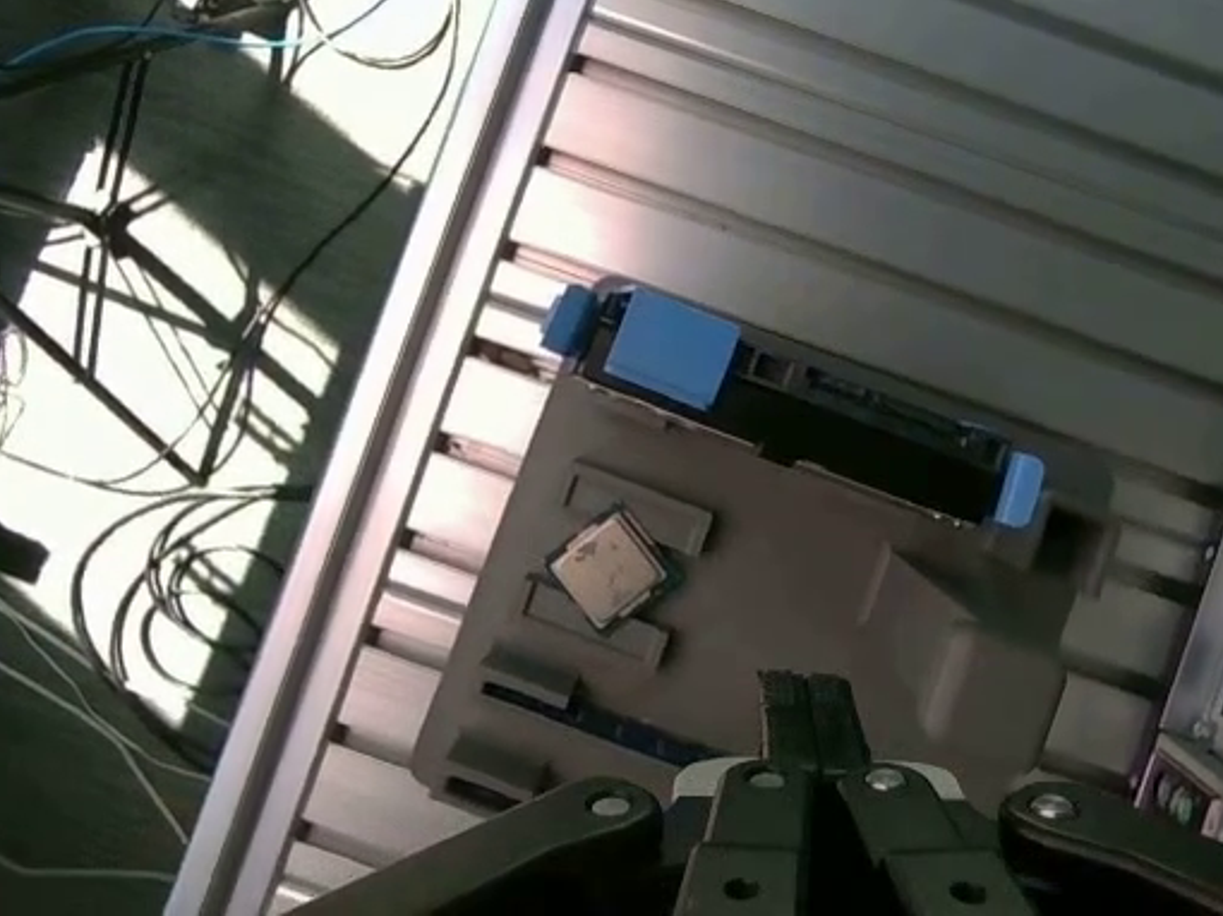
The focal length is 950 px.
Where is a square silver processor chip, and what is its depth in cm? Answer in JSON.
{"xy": [610, 569], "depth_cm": 35.0}
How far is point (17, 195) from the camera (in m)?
1.056
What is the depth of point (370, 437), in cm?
37.0
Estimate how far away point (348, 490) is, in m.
0.369
